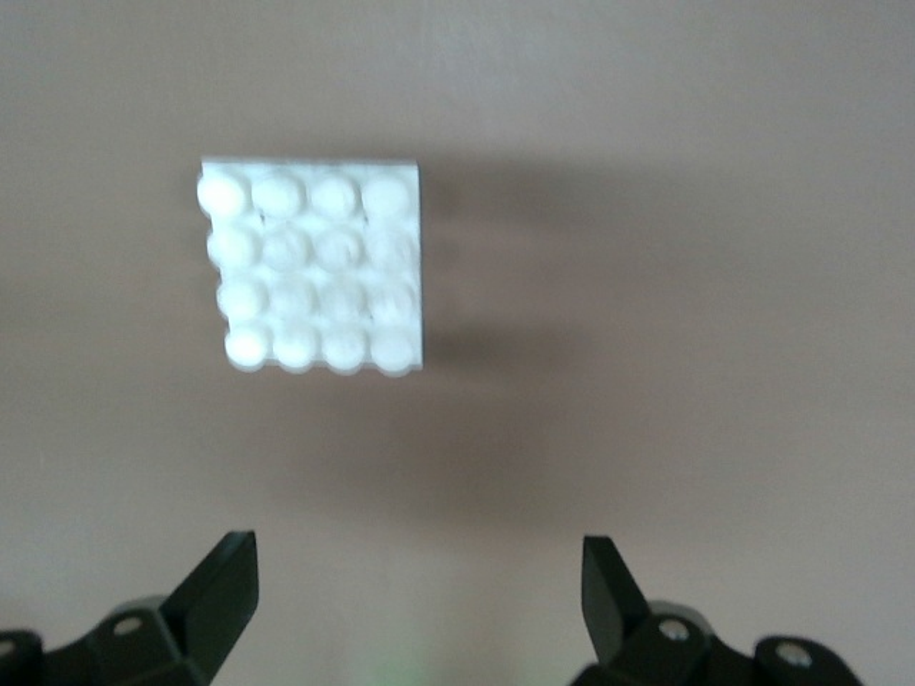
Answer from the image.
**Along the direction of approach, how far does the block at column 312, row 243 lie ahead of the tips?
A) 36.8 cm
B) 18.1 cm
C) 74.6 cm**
B) 18.1 cm

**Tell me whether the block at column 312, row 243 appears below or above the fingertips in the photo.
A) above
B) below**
A) above

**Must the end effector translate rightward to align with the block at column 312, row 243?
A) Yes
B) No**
B) No

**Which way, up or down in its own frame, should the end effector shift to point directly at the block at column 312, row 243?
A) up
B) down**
A) up

